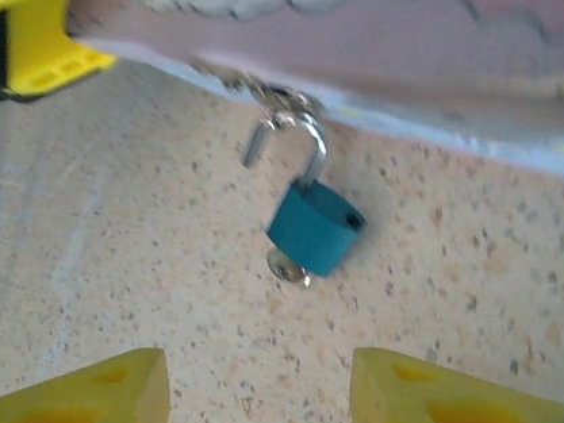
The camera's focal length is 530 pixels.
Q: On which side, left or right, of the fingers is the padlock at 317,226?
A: right
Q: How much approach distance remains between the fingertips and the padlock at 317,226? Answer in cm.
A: about 6.0 cm
